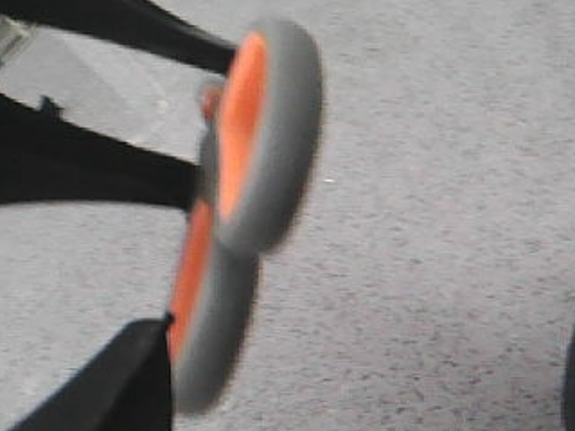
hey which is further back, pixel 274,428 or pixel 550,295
Pixel 274,428.
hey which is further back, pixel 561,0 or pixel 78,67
Pixel 78,67.
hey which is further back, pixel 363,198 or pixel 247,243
Pixel 363,198.
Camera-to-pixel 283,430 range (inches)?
About 19 in.
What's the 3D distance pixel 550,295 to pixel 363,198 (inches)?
About 7 in.
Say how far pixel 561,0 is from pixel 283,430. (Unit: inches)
About 13 in.
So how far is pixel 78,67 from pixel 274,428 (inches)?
About 27 in.
